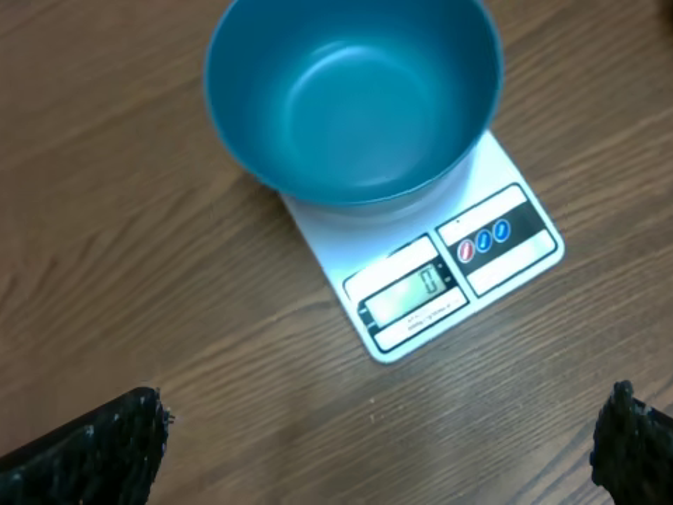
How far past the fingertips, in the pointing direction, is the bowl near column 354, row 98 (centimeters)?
It's 26.4 centimeters.
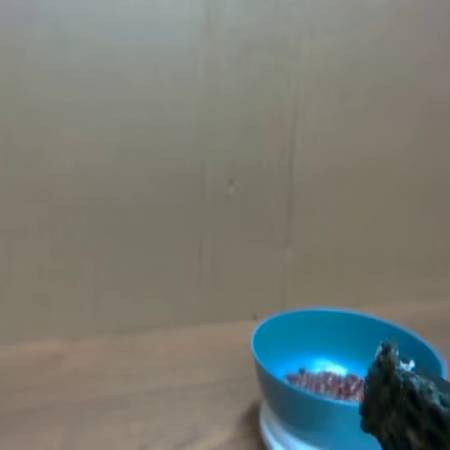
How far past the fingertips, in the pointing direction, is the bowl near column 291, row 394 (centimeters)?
It's 16.4 centimeters.
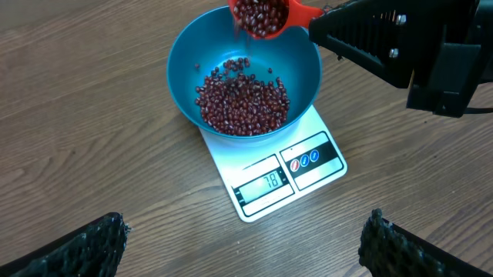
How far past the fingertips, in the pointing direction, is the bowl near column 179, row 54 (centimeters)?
It's 22.8 centimeters.
